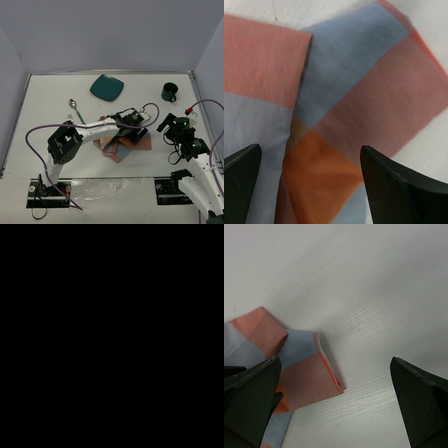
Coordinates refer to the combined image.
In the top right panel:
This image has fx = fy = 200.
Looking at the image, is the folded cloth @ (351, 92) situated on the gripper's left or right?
Right.
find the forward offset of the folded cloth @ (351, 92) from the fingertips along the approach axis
About 1.8 inches.
